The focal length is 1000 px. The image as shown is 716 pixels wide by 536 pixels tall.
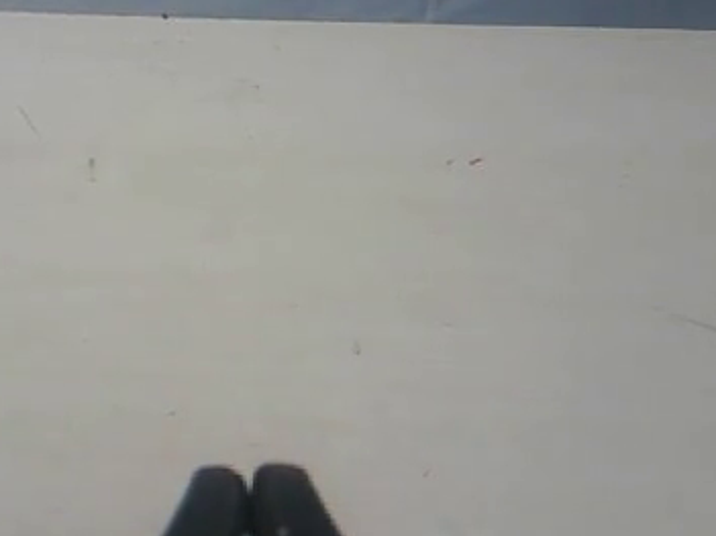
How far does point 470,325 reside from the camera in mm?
424

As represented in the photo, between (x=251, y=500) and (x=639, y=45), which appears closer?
(x=251, y=500)

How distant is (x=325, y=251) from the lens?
1.502 feet

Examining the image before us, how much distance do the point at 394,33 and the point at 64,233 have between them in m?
0.303

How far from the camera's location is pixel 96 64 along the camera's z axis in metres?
0.596

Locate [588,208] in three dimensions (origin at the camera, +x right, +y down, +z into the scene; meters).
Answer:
(0.112, -0.029, 0.508)

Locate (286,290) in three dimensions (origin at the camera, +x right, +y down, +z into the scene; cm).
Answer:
(-3.1, 1.0, 43.1)

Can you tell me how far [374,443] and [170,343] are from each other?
93 mm

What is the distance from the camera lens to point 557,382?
400mm

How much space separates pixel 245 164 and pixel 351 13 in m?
0.355

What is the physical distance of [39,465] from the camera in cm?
33.6

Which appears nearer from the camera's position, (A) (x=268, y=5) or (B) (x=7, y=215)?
(B) (x=7, y=215)

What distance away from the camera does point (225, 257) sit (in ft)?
1.464

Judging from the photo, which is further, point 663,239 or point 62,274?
point 663,239

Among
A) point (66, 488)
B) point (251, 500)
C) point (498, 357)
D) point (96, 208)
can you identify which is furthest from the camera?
point (96, 208)

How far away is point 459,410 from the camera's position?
15.01 inches

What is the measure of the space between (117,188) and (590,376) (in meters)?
0.237

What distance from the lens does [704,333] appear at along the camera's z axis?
0.435m

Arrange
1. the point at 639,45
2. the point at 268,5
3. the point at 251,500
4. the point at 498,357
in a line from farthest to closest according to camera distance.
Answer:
the point at 268,5 > the point at 639,45 > the point at 498,357 > the point at 251,500

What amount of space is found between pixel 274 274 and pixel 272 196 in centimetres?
6.5

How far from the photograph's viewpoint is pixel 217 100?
57.0cm

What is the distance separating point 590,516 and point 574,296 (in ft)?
0.407

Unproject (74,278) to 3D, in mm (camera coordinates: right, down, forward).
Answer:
(-122, 4, 423)
